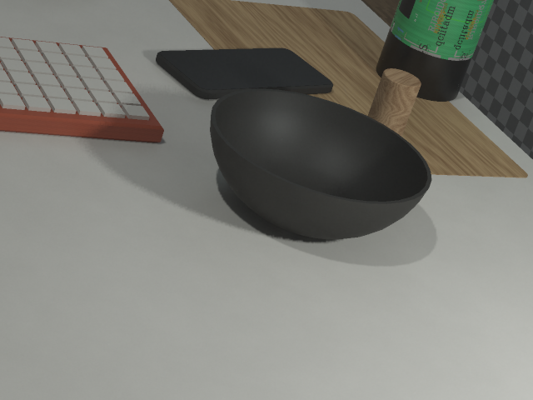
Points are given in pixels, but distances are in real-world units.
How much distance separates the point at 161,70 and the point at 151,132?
0.457 ft

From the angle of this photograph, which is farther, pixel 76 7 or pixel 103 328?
pixel 76 7

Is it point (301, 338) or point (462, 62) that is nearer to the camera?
point (301, 338)

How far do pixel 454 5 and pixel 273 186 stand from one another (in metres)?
0.379

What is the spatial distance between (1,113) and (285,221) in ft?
0.690

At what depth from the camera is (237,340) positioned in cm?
101.1

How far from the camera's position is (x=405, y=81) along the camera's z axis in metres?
1.235

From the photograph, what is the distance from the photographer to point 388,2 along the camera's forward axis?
12.837 ft

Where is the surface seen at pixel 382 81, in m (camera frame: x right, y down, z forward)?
(0.086, -0.087, 1.237)

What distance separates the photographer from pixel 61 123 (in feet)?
3.854

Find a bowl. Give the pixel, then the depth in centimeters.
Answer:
(316,162), 123.2 centimeters

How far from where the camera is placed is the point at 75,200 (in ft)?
3.625

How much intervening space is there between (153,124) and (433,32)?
0.320 meters

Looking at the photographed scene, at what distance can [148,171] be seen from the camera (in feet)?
3.852

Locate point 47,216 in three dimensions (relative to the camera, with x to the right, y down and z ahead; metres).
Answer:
(-0.140, 0.010, 1.076)

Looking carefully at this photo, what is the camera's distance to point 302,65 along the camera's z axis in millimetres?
1412

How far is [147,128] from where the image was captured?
1.206 meters

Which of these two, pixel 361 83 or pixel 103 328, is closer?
pixel 103 328
